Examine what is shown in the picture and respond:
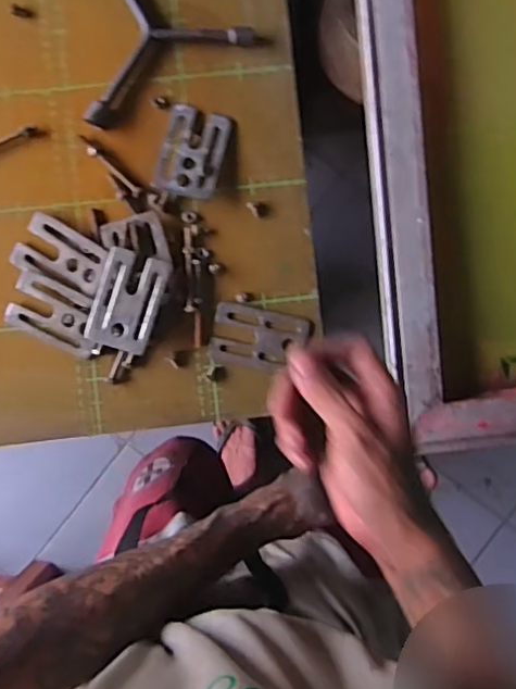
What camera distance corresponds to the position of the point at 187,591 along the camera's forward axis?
46.1 centimetres

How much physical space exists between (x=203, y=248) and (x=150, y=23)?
0.199m

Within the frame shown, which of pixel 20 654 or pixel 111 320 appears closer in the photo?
pixel 20 654

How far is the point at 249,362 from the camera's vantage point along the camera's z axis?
1.784ft

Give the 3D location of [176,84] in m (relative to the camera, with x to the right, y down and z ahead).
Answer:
(-0.071, -0.225, 0.545)

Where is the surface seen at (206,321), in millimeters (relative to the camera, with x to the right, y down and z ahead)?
(-44, -20, 544)

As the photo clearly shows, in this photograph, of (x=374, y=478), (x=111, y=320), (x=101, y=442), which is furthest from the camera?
(x=101, y=442)

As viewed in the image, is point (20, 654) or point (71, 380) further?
point (71, 380)

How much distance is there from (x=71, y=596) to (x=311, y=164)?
48.2 cm

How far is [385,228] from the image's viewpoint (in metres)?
0.524

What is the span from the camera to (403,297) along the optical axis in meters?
0.523

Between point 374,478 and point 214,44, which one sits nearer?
point 374,478

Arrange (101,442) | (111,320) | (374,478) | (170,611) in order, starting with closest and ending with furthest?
(374,478) → (170,611) → (111,320) → (101,442)

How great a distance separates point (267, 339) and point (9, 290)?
22.4 centimetres

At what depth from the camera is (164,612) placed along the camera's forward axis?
1.457 feet

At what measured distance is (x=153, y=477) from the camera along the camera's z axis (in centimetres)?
75.2

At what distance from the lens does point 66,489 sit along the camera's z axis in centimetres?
143.0

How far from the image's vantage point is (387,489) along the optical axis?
0.368 meters

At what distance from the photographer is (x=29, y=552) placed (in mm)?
1406

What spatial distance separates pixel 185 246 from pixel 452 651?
1.175 feet

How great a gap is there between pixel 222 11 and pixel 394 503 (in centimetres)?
43.4

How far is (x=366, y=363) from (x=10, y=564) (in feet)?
4.129

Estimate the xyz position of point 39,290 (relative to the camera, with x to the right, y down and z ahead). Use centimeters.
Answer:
(-18.4, -4.5, 53.3)
